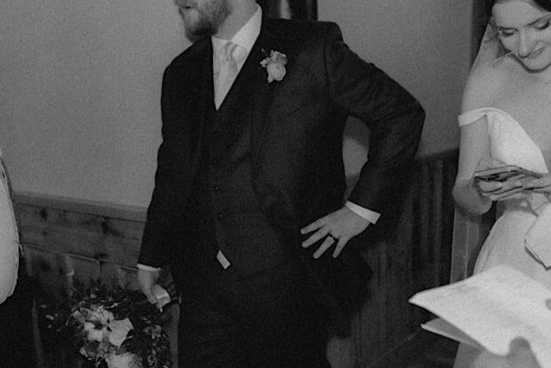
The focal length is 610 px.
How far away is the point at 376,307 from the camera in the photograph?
2953mm

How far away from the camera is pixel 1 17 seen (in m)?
2.90

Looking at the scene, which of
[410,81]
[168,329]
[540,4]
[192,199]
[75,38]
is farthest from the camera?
[410,81]

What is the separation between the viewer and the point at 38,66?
2.83 meters

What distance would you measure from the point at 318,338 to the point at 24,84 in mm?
1912

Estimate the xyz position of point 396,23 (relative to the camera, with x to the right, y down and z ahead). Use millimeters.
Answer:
(634, -833, 3268)

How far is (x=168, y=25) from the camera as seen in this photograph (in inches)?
93.6

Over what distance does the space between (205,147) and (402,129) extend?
0.59m

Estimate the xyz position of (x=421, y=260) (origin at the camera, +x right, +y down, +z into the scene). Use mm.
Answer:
(791, 413, 3304)

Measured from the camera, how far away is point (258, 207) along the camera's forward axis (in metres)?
1.75

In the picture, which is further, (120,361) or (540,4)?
(120,361)

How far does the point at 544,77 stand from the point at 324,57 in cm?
61

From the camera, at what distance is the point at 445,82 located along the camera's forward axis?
12.6ft

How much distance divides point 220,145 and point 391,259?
1.52 metres

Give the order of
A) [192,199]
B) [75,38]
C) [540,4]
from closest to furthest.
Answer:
[540,4]
[192,199]
[75,38]

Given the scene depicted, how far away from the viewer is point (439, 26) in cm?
374

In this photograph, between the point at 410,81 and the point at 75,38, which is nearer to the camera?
the point at 75,38

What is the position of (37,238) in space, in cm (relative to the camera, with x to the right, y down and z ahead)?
(-108, 25, 277)

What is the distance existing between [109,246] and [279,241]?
37.0 inches

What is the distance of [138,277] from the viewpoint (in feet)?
7.08

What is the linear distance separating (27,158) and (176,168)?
1.45 metres

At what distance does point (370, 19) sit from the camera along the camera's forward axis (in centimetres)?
303

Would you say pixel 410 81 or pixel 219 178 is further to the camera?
pixel 410 81
